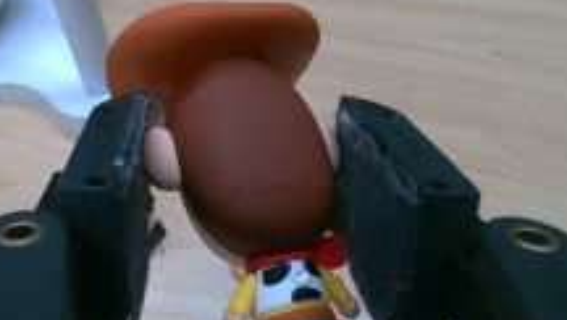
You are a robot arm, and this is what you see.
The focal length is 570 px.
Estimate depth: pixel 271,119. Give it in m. Roughly 0.100 m from the viewpoint.
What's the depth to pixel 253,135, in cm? I'd estimate 9.8 cm.
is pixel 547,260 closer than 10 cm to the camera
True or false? True
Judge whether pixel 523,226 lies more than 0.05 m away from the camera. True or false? True
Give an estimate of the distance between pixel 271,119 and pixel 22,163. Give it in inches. approx 8.5 in
